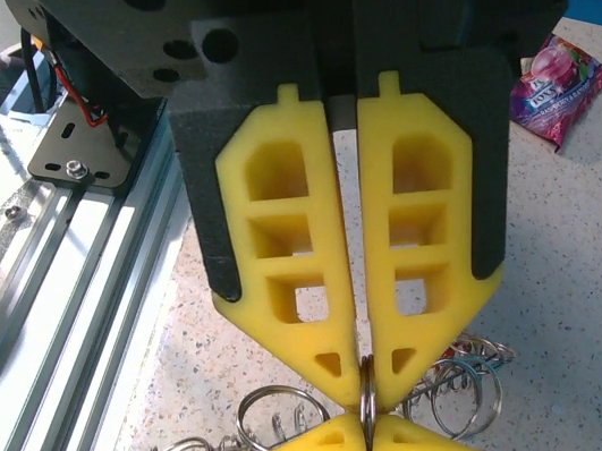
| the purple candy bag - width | 67 mm |
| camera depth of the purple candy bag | 411 mm |
